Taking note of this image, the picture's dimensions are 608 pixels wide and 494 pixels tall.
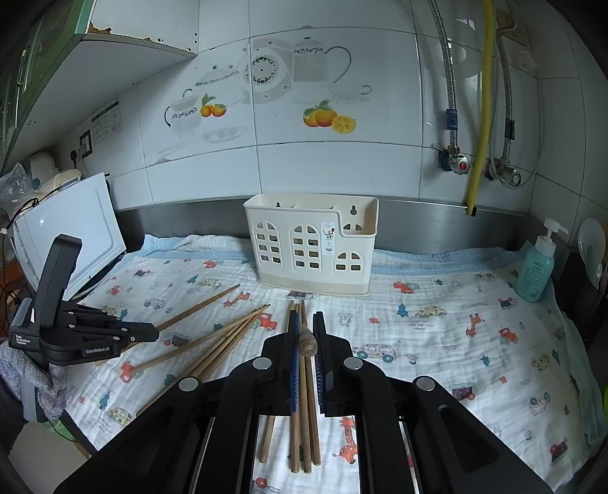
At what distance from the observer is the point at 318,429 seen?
18.2cm

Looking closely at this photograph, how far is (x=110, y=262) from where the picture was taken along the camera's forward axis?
492 mm

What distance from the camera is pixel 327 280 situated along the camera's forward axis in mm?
360

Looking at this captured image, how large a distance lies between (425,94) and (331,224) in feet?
1.085

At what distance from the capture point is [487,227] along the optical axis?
1.339 feet

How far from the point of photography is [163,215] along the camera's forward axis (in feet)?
1.774

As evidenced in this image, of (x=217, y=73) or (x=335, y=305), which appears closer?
(x=335, y=305)

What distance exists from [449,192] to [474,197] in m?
0.057

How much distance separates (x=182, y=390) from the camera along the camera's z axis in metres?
0.059

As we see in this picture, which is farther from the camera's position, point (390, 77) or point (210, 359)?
point (390, 77)

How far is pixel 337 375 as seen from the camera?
7.4cm

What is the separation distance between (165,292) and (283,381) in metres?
0.408

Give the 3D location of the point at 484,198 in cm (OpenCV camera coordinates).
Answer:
(39.9, -11.4, 40.2)

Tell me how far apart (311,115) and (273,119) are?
0.076 meters

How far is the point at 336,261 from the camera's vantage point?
0.341 m

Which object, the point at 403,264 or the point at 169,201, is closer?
the point at 403,264

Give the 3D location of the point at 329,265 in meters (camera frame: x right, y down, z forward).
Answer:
(0.038, 0.027, 0.347)
